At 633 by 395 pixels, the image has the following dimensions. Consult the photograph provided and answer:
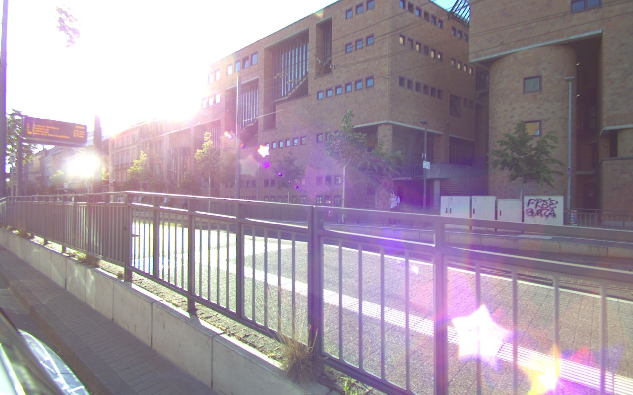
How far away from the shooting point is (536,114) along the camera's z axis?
2477cm

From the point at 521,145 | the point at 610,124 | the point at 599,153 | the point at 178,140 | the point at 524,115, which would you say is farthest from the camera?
the point at 178,140

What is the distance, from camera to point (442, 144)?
3432cm

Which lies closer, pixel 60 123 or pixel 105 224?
pixel 105 224

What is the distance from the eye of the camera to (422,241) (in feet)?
37.5

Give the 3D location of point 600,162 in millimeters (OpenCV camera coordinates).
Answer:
(21817, -2515, 24832)

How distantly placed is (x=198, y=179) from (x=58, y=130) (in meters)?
43.0

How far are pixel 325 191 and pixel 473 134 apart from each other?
731 inches

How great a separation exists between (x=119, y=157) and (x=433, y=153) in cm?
6733

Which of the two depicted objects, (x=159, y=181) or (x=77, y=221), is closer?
(x=77, y=221)

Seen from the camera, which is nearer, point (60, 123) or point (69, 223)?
point (69, 223)

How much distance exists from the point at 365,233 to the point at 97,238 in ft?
32.9

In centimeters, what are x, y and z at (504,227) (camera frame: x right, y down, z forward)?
(724, 113, 1237)

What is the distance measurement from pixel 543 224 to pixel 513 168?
11048 mm

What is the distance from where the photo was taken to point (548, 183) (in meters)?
19.7

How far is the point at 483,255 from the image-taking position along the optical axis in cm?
844

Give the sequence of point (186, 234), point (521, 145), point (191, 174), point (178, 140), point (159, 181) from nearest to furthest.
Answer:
1. point (186, 234)
2. point (521, 145)
3. point (191, 174)
4. point (159, 181)
5. point (178, 140)

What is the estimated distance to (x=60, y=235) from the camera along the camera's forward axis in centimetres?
576

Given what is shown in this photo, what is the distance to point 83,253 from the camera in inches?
210

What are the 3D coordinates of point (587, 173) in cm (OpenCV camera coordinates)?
(2227, -176, 2656)

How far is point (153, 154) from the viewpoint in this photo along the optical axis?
199 feet

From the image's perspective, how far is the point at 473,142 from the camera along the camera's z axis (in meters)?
39.9

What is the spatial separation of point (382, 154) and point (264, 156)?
17.7m
